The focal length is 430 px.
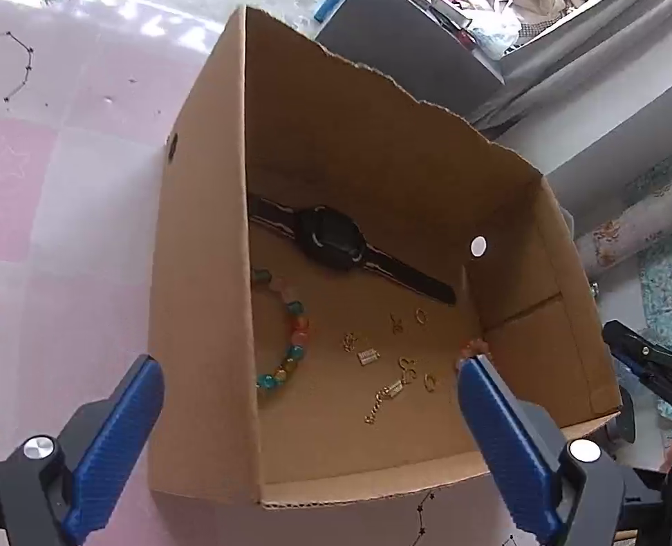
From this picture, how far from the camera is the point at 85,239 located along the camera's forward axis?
0.185m

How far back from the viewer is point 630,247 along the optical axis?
134.7 cm

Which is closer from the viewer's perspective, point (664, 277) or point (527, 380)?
point (527, 380)

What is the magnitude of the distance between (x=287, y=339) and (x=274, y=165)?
11.8 centimetres

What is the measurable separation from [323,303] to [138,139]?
0.496 ft

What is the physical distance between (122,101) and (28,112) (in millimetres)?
63

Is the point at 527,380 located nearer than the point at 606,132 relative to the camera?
Yes

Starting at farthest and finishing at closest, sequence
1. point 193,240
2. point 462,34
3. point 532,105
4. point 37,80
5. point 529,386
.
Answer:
point 532,105 → point 462,34 → point 529,386 → point 37,80 → point 193,240

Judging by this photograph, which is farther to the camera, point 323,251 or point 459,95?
point 459,95

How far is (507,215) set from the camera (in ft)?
1.120

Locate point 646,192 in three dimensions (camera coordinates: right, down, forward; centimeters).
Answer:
(124.6, -29.8, 134.7)

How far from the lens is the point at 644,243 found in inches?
51.81

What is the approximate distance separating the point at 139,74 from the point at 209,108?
0.122m

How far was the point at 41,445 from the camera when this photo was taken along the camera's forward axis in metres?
0.063

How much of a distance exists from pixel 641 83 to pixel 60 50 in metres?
1.466

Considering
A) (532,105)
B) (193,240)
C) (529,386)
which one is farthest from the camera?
(532,105)

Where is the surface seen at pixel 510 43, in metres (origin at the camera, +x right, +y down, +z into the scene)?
(0.565, -0.711, 1.120)

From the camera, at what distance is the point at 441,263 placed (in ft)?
1.152

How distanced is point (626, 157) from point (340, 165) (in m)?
1.467

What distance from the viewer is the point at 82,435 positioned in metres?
0.071

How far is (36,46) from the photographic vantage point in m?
0.199

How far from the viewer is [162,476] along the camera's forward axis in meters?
0.144

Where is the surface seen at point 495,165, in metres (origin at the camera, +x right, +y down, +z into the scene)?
(0.124, -0.081, 0.306)
